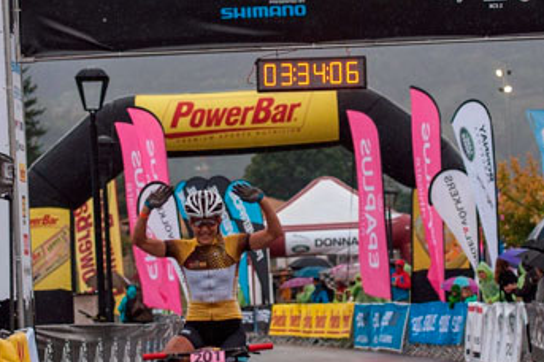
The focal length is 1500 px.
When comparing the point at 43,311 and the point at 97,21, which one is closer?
the point at 97,21

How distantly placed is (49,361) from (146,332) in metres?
2.23

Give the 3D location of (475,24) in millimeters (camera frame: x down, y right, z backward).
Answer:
(-1714, 2227, -16574)

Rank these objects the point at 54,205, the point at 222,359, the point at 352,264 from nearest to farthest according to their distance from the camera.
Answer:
the point at 222,359, the point at 54,205, the point at 352,264

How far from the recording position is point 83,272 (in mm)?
34619

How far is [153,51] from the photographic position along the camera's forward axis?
1640 centimetres

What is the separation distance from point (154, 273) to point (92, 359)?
4740 mm

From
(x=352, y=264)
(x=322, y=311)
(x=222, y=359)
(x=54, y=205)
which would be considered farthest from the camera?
(x=352, y=264)

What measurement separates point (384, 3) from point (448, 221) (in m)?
10.5

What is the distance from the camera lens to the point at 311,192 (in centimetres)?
7092

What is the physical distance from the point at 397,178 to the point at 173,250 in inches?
789

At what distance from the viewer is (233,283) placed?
931 cm

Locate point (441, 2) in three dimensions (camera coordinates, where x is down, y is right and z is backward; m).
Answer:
(-1.96, 1.86, -16.57)

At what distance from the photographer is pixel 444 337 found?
1140 inches

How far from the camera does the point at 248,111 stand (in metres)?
29.3

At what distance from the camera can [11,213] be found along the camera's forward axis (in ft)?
50.4

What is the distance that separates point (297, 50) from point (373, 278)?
42.8ft

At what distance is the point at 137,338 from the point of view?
60.8 ft

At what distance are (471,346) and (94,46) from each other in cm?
1239

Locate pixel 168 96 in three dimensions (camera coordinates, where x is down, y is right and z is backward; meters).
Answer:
(-1.72, -2.09, -30.41)

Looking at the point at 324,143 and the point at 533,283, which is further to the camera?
the point at 324,143

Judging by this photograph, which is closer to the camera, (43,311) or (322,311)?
(43,311)

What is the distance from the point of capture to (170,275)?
73.5ft
